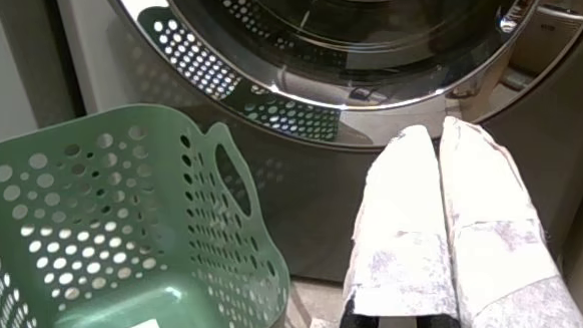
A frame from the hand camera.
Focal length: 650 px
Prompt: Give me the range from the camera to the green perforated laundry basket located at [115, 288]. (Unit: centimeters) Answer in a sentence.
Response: Seen from the camera, the green perforated laundry basket located at [115, 288] lies at a depth of 99.4 cm.

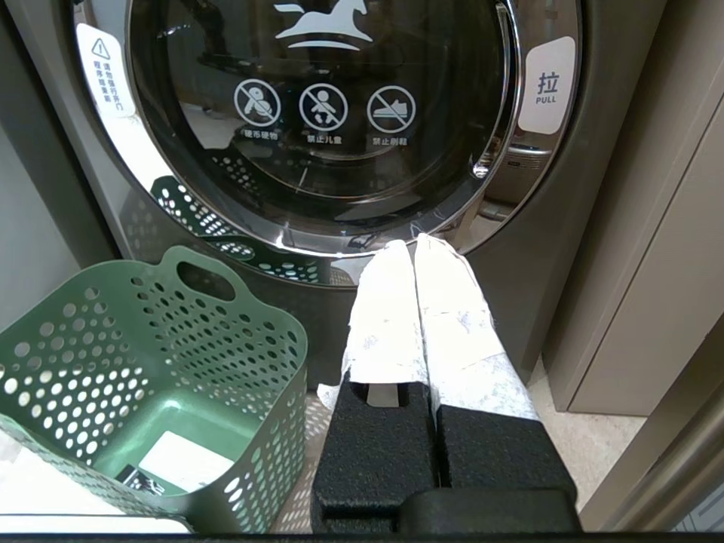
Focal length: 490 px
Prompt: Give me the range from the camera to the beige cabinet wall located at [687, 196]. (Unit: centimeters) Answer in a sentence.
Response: Seen from the camera, the beige cabinet wall located at [687, 196] lies at a depth of 55.6 cm.

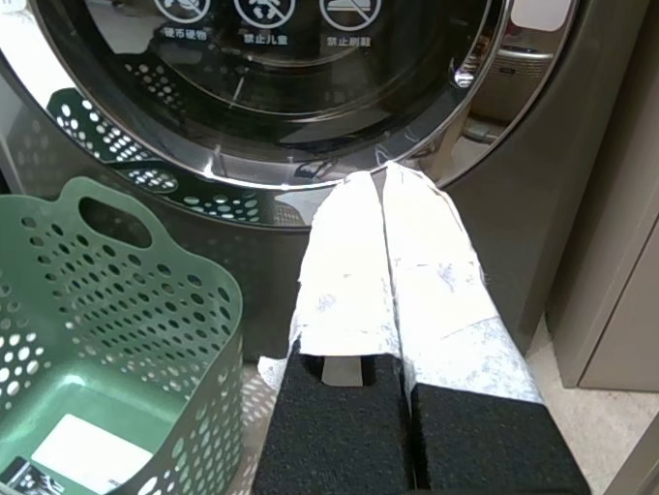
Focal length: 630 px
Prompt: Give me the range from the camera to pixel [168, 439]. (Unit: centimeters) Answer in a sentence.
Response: Seen from the camera, pixel [168, 439] lies at a depth of 55.6 cm.

